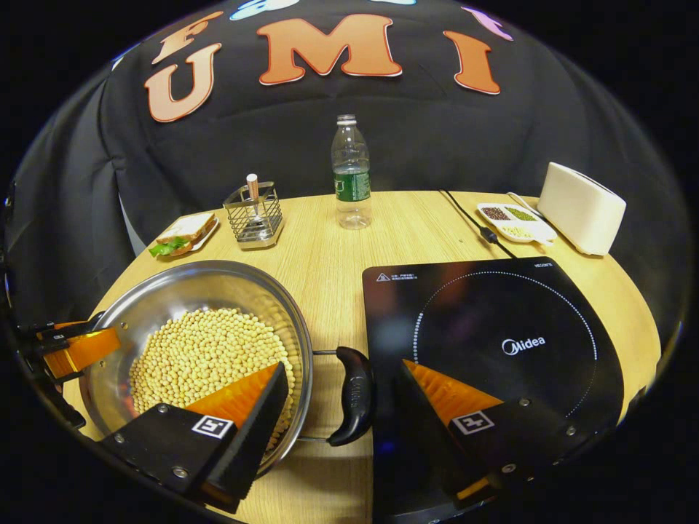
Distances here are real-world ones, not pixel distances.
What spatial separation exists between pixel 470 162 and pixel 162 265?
0.89 meters

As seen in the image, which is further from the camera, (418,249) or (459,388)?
(418,249)

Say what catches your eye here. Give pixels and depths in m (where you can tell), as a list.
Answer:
- water bottle [351,175]
- black induction cooktop [504,320]: 0.175 m
- pot [191,280]: 0.240 m
- white toaster [580,207]
- power cord [471,223]

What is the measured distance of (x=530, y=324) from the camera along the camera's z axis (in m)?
0.17

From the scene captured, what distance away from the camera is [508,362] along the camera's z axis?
5.48 inches

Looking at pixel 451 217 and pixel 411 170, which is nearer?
pixel 451 217

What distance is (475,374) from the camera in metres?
0.14

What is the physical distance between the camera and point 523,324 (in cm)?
16.6

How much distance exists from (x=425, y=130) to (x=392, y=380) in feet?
2.16

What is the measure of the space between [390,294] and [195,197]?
0.72 m

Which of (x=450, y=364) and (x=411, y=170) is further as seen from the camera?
(x=411, y=170)

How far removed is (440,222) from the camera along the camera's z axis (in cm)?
45.0

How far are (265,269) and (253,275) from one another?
152 millimetres

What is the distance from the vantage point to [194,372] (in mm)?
174

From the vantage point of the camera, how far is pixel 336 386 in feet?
0.60

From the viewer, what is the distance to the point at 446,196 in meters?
0.56

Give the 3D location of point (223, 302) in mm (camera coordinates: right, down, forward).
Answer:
(-152, 55, 248)

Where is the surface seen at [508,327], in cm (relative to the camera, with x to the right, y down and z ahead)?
(14.6, 6.6, 16.8)
